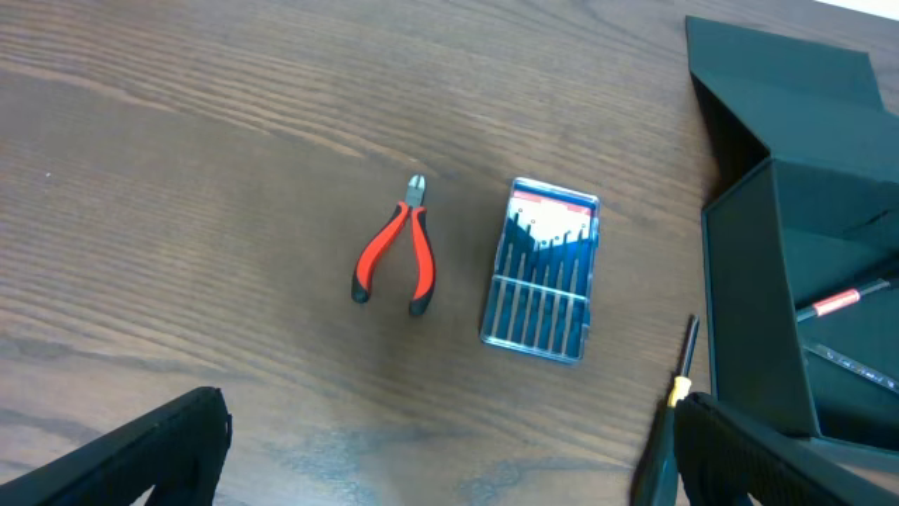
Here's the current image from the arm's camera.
> Split the photo with one vertical cut so the pliers at (410, 205) and the black-handled screwdriver at (660, 471) land in different parts: is the black-handled screwdriver at (660, 471) in the right or left part?
right
> Turned a quarter turn counterclockwise, would the pliers at (410, 205) sit above the black-handled screwdriver at (660, 471) in the picture?
no
